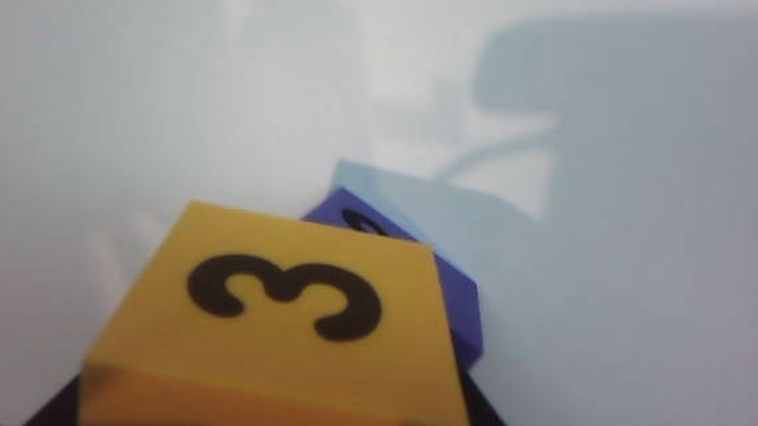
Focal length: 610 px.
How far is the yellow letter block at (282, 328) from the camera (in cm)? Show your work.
Real span ≈ 5.1 cm
Opposite edges: (105, 328), (447, 328)
Span in pixels = 447 − 105 = 342 px
Depth = focal length × real span ÷ span in pixels = 610 × 5.1 ÷ 342 = 9.1 cm
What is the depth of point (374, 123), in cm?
18.2
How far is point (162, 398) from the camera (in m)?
0.075
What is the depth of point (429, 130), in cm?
17.9
